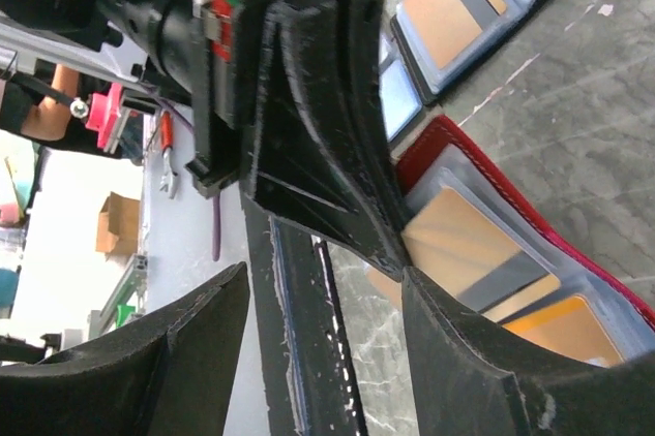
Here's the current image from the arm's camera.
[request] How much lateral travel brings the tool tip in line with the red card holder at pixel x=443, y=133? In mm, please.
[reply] Right: 45 mm
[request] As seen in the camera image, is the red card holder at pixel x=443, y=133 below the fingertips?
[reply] No
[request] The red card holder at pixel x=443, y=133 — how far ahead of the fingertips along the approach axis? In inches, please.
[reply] 2 in
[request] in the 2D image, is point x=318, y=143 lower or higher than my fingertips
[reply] Higher
